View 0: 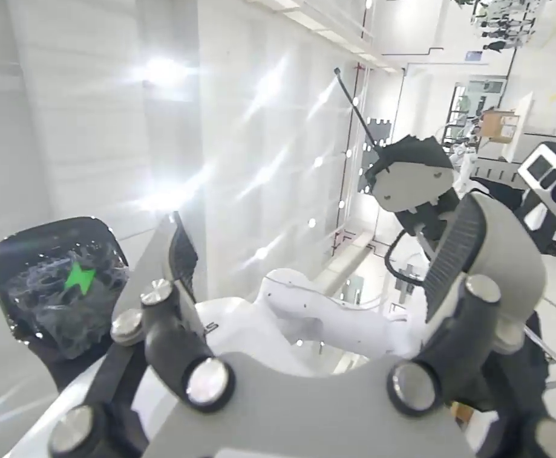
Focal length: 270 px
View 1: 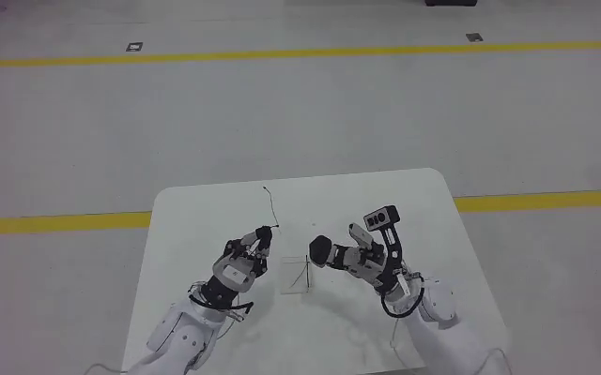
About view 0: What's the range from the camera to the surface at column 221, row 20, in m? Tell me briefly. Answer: Close to 4.87 meters.
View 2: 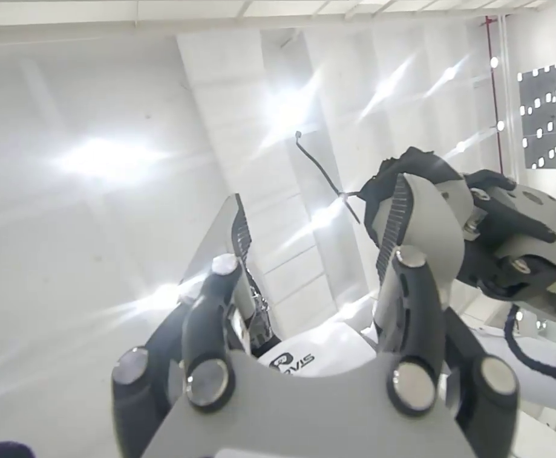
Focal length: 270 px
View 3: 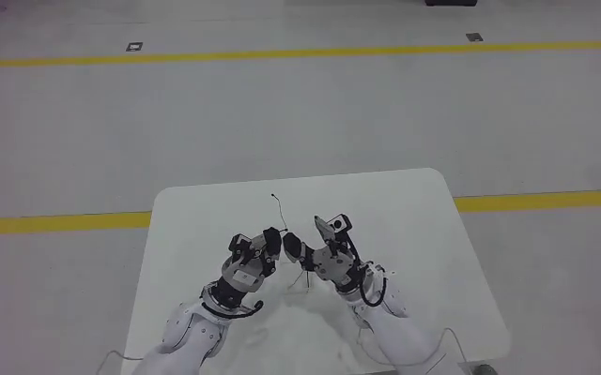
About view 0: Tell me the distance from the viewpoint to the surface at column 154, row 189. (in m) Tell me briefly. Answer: 5.40 meters from the camera.
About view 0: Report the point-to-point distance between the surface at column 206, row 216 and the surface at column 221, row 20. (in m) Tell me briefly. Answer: About 3.92 meters, straight-line.
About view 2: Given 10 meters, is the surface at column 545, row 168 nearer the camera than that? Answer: yes
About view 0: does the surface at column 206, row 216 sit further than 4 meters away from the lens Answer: yes
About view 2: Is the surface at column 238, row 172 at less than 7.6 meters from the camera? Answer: yes
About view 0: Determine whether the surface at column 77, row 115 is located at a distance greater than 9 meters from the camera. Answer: no
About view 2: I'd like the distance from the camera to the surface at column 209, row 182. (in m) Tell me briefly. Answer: It's roughly 5.21 meters from the lens.
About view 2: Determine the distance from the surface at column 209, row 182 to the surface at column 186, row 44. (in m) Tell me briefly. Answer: They're about 2.45 meters apart.
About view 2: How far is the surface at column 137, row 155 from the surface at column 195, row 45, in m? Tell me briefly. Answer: Estimated: 2.21 meters.
